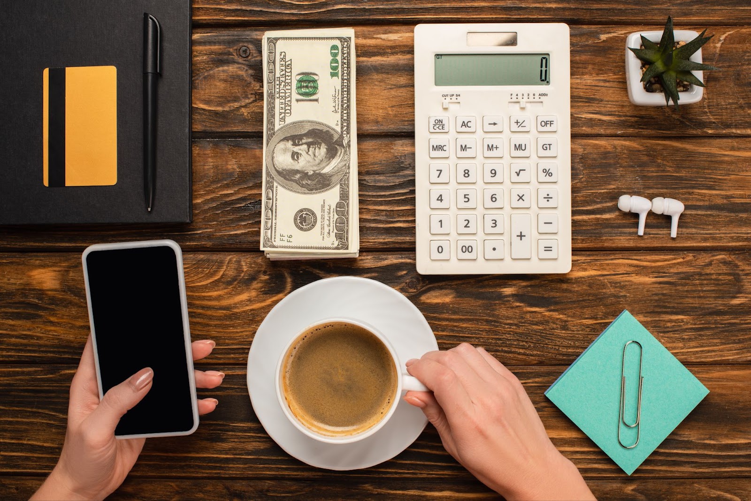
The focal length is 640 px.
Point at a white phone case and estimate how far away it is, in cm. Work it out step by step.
Position in the image: (185, 322)
Edges: (131, 241), (174, 435)
Apparent span = √((174 - 131)² + (435 - 241)²) = 199 px
True span ≈ 13.2 cm
Depth = focal length × true span / apparent span = 640 × 13.2 / 199 = 42.5 cm
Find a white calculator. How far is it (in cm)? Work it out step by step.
Position in the image: (494, 149)
Edges: (491, 26), (494, 273)
Apparent span = √((494 - 491)² + (273 - 26)²) = 247 px
True span ≈ 18.1 cm
Depth = focal length × true span / apparent span = 640 × 18.1 / 247 = 46.9 cm
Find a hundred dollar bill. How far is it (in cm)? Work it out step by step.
Position in the image: (310, 145)
Edges: (310, 31), (310, 258)
Apparent span = 258 - 31 = 227 px
True span ≈ 16.5 cm
Depth = focal length × true span / apparent span = 640 × 16.5 / 227 = 46.5 cm
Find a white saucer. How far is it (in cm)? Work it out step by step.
Position in the image: (329, 307)
Edges: (320, 467), (353, 277)
Apparent span = √((353 - 320)² + (467 - 277)²) = 193 px
True span ≈ 13.8 cm
Depth = focal length × true span / apparent span = 640 × 13.8 / 193 = 45.8 cm
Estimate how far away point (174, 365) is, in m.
0.438
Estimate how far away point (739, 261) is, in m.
0.484
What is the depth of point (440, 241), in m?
0.468
